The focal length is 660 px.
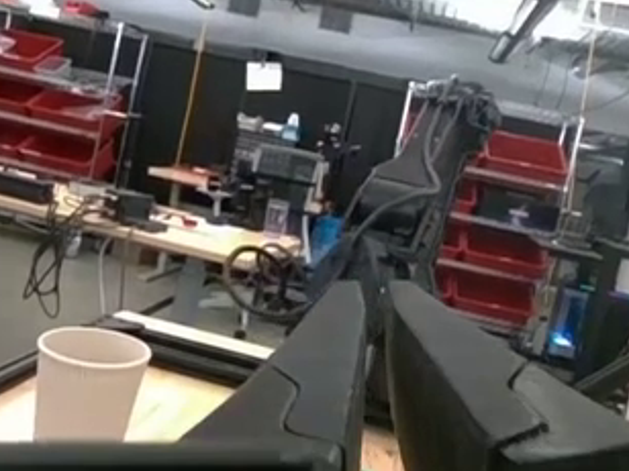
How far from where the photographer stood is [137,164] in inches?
192.58

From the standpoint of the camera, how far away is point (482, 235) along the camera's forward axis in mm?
4084

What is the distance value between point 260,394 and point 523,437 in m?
0.026

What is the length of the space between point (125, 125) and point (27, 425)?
14.849 feet

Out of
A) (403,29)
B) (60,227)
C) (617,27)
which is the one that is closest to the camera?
(60,227)

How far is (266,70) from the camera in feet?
15.573

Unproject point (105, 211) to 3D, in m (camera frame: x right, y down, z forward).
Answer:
(-0.681, -0.082, 2.153)

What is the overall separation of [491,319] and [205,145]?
2358mm

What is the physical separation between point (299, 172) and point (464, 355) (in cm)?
342.7

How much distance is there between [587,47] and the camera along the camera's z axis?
4.793m

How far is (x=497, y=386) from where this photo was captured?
70mm

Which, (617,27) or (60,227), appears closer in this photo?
(60,227)

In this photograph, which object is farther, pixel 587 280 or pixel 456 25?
pixel 456 25

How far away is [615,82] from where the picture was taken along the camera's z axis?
4.688m

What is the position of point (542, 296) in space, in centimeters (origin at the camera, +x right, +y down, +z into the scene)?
(129.4, 34.4, 376.6)

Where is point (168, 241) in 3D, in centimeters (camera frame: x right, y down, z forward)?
(-45.2, 1.7, 205.6)

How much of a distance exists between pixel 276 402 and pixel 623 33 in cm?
515.8

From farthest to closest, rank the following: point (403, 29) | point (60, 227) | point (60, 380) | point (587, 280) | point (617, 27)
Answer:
point (403, 29)
point (617, 27)
point (587, 280)
point (60, 227)
point (60, 380)

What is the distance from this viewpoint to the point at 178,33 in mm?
5153

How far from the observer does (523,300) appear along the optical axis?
396.6 cm

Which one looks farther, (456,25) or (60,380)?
(456,25)

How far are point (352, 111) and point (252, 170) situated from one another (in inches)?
58.34

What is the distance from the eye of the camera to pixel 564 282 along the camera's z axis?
3.691 m
